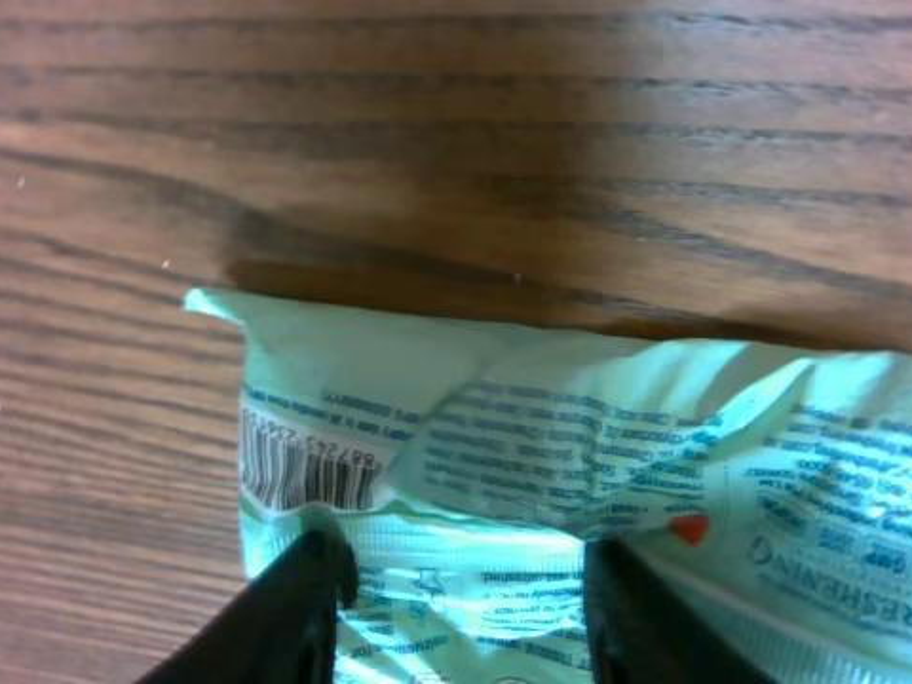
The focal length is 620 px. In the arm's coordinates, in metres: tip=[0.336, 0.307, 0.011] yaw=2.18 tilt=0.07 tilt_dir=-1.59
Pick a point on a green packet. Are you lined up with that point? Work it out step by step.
Green packet: pixel (846, 491)
Going straight down, the gripper lands at: (473, 565)
Offset right in the picture: about 0.052 m
Offset up in the picture: about 0.016 m
Picture right, in the arm's axes = (cos(yaw), sin(yaw)) = (cos(2.18), sin(2.18)) = (-0.572, 0.820)
Picture up, in the arm's axes = (-sin(yaw), cos(yaw)) = (-0.820, -0.572)
Move = offset right * picture right + offset up * picture up = 0.052 * (-0.572, 0.820) + 0.016 * (-0.820, -0.572) = (-0.043, 0.033) m
Goal = tip + move = (0.336, 0.307) + (-0.043, 0.033) = (0.293, 0.340) m
Distance to move = sqrt((-0.043)^2 + 0.033^2) = 0.054 m
Lined up (within 0.02 m)? 0.054 >= 0.02, so no
